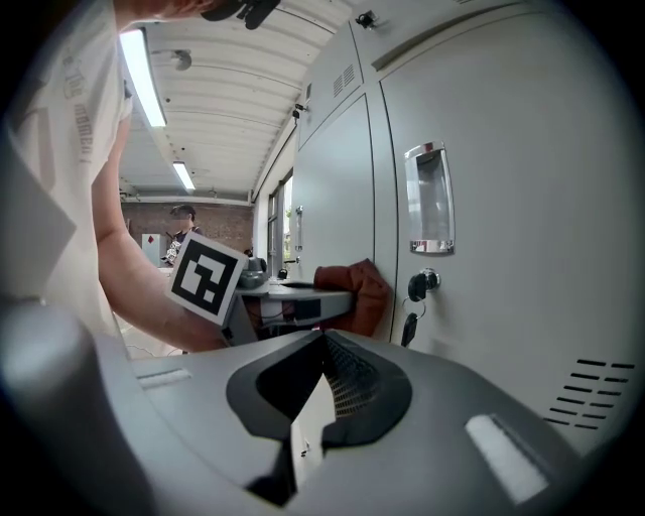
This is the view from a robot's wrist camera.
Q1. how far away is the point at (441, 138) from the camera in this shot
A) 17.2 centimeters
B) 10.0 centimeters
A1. B)

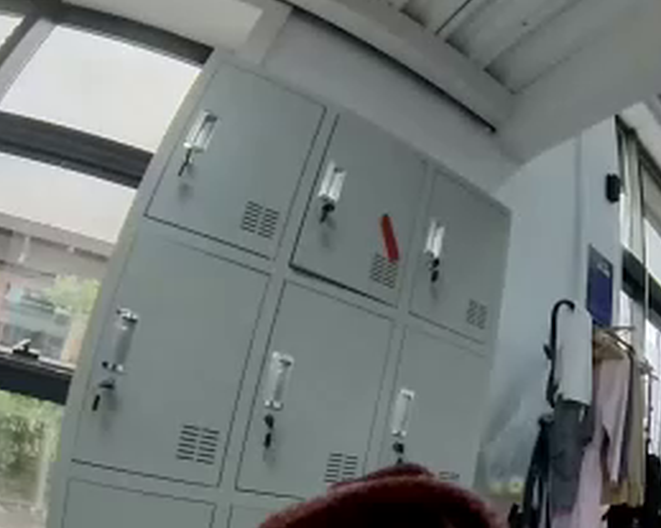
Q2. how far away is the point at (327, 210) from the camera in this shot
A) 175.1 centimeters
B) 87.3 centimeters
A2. B)

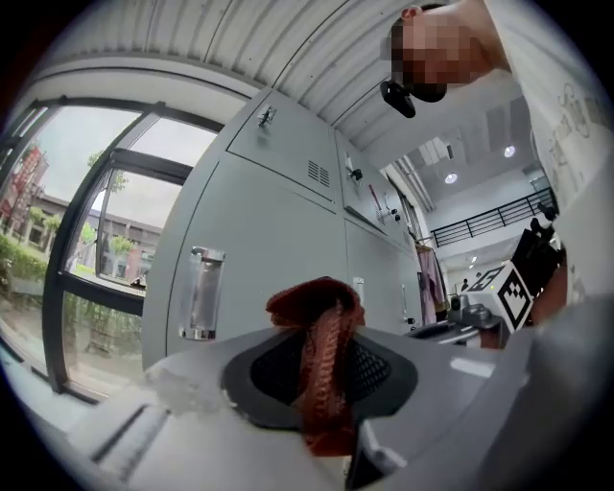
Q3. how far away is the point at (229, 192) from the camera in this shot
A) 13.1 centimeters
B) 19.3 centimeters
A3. B)

